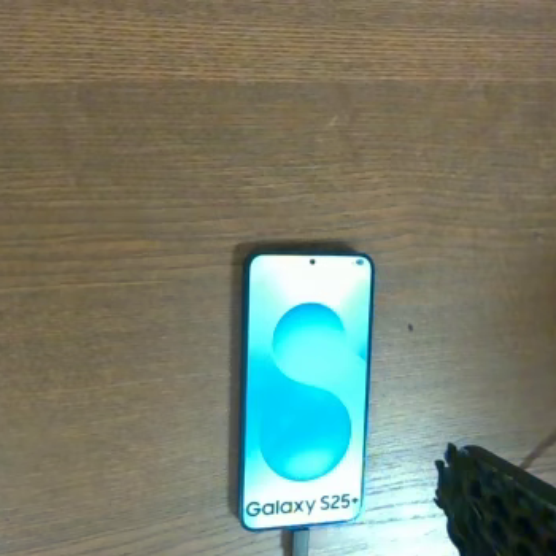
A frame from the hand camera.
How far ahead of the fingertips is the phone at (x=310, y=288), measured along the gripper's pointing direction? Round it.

Around 19 centimeters forward.

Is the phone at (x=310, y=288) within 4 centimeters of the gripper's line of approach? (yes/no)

no

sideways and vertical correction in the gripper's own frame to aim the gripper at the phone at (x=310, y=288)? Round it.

It's 5 centimeters right and 6 centimeters down.

